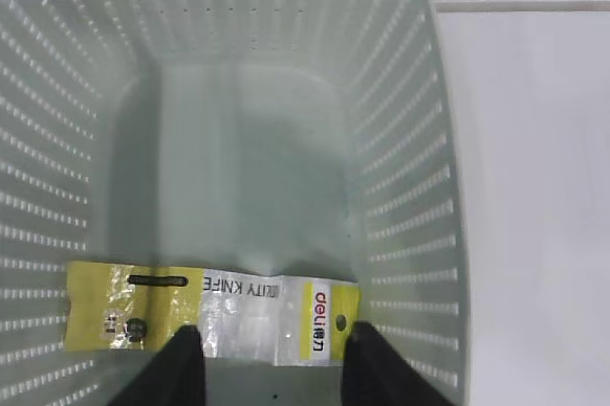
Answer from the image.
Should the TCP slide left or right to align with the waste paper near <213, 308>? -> left
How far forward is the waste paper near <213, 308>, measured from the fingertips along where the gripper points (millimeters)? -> 93
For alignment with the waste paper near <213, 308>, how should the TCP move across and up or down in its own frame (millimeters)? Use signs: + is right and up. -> (-24, -51)
